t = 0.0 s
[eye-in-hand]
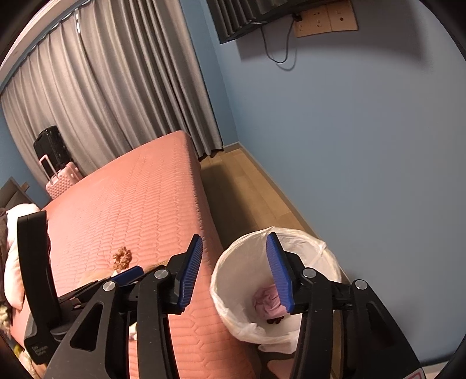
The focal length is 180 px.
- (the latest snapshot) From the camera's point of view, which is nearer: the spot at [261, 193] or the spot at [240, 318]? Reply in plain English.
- Comparing the spot at [261, 193] with the spot at [240, 318], the nearer to the camera is the spot at [240, 318].
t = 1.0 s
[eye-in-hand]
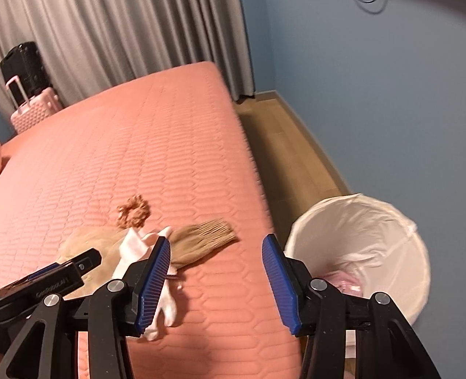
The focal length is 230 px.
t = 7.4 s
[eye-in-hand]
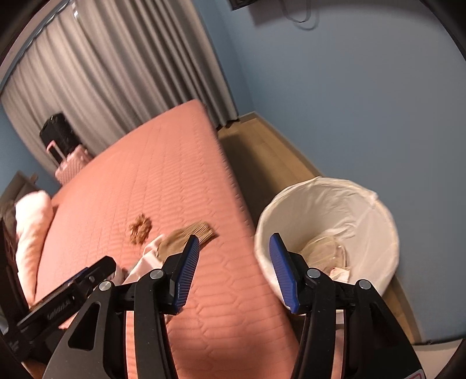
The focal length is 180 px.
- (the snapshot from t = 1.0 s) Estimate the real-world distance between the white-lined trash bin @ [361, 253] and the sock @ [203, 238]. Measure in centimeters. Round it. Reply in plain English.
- The sock @ [203, 238] lies at a distance from the white-lined trash bin @ [361, 253] of about 34 cm.
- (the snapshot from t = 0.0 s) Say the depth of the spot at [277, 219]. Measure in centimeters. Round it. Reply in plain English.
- Along the camera's viewing axis, the spot at [277, 219] is 106 cm out.
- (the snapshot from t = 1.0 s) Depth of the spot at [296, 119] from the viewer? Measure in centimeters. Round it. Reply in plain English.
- The spot at [296, 119] lies at roughly 138 cm from the camera.
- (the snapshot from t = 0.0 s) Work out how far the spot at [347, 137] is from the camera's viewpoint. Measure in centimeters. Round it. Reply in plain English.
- Along the camera's viewing axis, the spot at [347, 137] is 43 cm out.
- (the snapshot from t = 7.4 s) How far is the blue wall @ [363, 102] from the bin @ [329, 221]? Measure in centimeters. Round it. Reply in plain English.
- Going straight from the blue wall @ [363, 102] to the bin @ [329, 221] covers 39 cm.
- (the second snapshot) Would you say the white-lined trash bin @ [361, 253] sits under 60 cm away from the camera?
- Yep
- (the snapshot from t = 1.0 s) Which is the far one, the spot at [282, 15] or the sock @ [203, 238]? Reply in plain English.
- Of the spot at [282, 15] and the sock @ [203, 238], the one with the larger depth is the spot at [282, 15].
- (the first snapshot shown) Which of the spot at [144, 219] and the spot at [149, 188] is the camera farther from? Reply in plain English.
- Of the spot at [144, 219] and the spot at [149, 188], the one with the larger depth is the spot at [149, 188].
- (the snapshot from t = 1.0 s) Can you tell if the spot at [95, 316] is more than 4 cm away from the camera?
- Yep
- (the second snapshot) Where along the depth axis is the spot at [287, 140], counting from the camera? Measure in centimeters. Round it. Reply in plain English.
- The z-distance from the camera to the spot at [287, 140] is 133 cm.
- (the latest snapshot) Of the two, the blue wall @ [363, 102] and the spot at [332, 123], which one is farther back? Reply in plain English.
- Comparing the spot at [332, 123] and the blue wall @ [363, 102], the more distant object is the spot at [332, 123].
